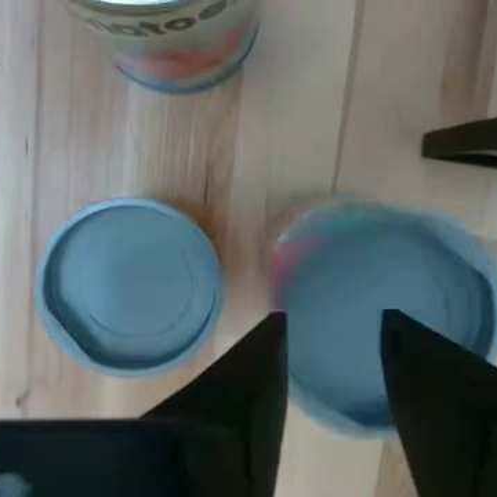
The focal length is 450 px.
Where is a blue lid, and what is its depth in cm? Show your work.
Location: (130, 269)
Endpoints: (36, 287), (221, 287)
Size in pixels = 221 - 36 = 185 px
True size ≈ 6.3 cm
Depth = focal length · true size / size in pixels = 450 · 6.3 / 185 = 15.3 cm
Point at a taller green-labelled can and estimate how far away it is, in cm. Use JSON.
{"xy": [182, 40], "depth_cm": 11.3}
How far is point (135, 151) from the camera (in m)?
0.182
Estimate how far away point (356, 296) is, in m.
0.124
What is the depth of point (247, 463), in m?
0.058
